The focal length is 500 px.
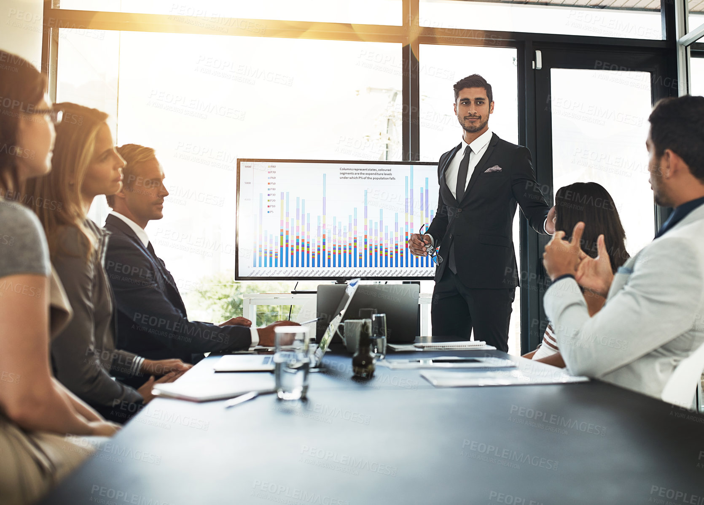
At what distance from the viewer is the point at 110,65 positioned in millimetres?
3234

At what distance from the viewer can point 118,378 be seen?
5.50 ft

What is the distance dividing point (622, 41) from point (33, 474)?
4037 mm

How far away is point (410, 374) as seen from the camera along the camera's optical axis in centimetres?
123

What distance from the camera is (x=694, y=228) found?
3.93ft

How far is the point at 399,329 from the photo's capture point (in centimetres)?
189

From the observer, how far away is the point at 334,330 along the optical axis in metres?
1.47

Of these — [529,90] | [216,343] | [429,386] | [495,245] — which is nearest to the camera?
[429,386]

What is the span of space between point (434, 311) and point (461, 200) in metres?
0.66

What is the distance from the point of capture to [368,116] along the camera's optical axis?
130 inches

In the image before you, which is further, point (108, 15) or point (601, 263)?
point (108, 15)

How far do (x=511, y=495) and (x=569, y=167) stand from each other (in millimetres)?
3305

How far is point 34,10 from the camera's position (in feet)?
10.1

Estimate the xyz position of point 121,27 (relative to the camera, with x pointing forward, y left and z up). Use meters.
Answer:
(3.21, 1.48, 1.45)

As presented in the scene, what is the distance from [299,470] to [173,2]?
346cm

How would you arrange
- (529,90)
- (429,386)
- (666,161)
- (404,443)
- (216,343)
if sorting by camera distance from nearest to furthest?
(404,443), (429,386), (666,161), (216,343), (529,90)

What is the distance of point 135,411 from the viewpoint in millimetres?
1371

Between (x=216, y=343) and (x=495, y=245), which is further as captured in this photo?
(x=495, y=245)

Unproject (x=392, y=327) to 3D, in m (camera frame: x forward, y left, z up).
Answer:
(1.88, -0.15, -0.28)

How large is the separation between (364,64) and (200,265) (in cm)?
172

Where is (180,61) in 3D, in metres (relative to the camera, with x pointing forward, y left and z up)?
(3.29, 1.13, 1.26)

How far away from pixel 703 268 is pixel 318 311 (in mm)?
1206
